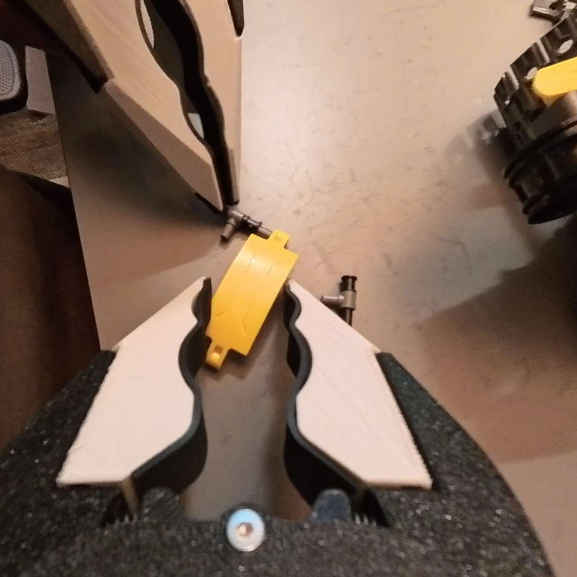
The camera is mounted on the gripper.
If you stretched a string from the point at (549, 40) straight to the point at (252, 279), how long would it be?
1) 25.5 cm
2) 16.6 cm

2

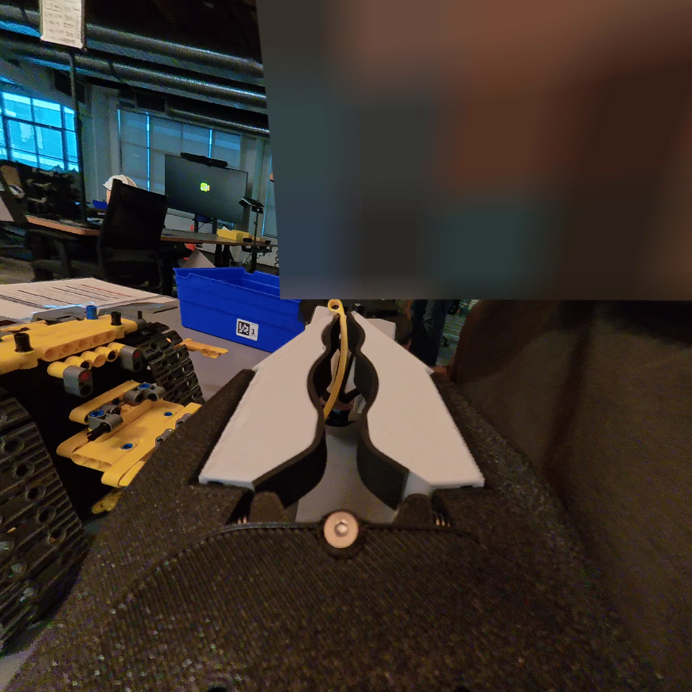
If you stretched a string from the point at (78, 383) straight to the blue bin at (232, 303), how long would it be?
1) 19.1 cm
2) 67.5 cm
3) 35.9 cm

3

